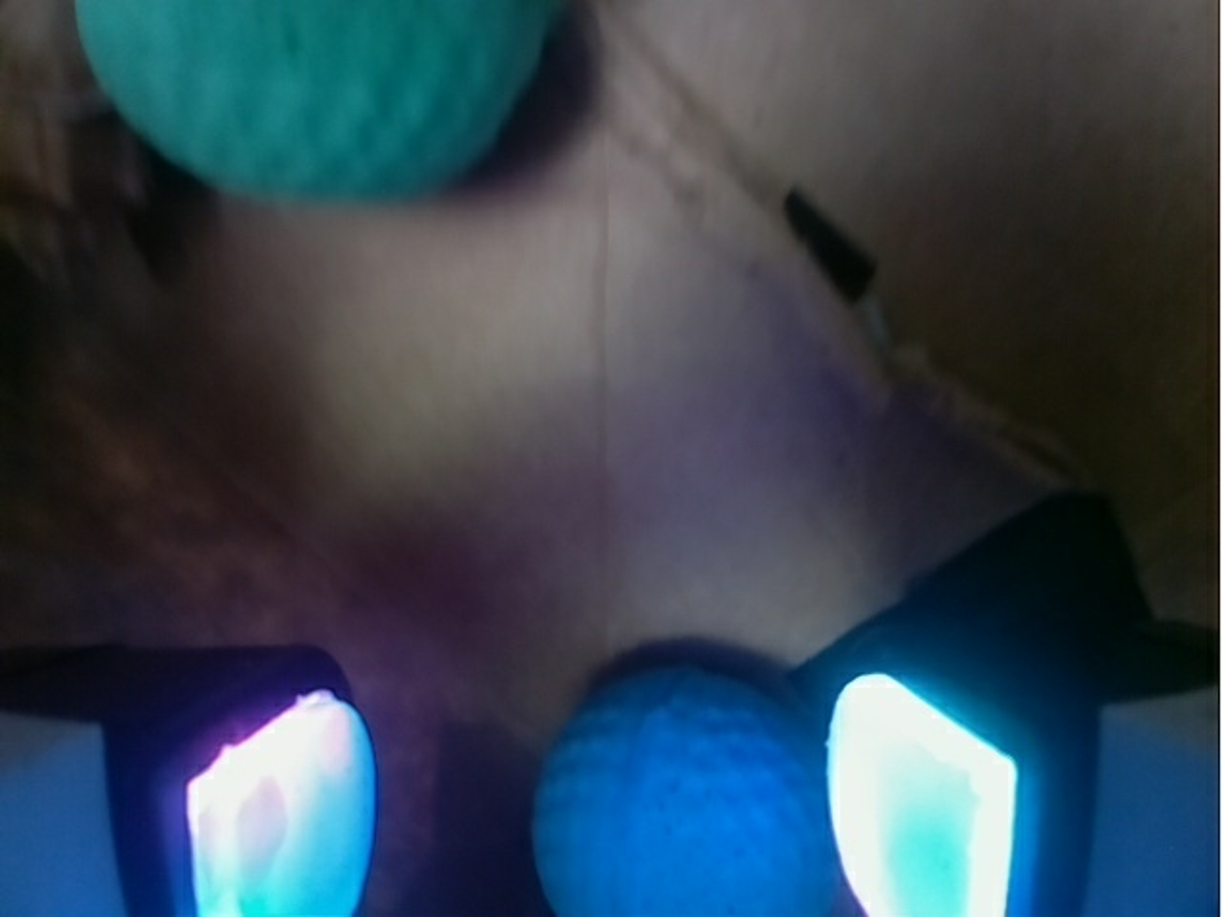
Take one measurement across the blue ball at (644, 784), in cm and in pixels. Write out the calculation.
Real span: about 3.8 cm
Edge pixels: (537, 784), (825, 784)
Apparent span = 825 - 537 = 288 px
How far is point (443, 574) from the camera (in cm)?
10.2
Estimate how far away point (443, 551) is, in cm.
10.0
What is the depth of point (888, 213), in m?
0.066
